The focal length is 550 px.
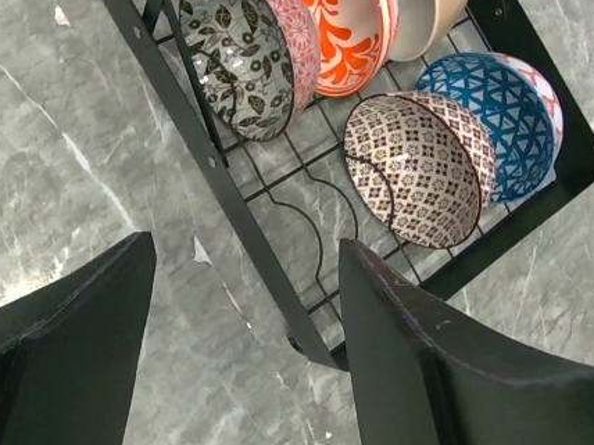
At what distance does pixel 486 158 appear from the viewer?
13.25 inches

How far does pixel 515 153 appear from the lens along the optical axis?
1.265 ft

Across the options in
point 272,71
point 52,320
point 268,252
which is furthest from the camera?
point 272,71

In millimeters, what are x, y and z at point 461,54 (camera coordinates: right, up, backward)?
(114, 117, -377)

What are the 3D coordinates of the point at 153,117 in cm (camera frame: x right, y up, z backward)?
(-10.4, 7.6, -38.4)

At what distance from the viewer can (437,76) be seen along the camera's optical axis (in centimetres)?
40.3

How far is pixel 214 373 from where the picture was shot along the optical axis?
38.1 cm

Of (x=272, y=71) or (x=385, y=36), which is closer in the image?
(x=385, y=36)

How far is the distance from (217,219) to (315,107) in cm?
12.0

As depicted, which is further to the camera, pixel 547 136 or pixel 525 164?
pixel 525 164

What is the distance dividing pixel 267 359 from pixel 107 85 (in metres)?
0.227

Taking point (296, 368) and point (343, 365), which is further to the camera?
point (296, 368)

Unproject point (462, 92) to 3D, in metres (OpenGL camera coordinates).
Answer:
(0.119, 0.094, -0.392)

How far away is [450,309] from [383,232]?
342 mm

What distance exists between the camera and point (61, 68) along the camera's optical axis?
0.364 meters

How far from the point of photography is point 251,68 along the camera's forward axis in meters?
0.390

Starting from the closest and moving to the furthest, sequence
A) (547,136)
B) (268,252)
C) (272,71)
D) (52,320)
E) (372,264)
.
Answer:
(52,320) → (372,264) → (268,252) → (547,136) → (272,71)

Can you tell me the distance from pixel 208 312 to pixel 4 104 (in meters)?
0.198

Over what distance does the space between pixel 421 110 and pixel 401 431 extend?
1.103ft

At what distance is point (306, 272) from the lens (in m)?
0.410

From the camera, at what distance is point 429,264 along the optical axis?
450 millimetres

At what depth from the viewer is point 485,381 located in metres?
0.053

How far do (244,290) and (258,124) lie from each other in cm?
12.0
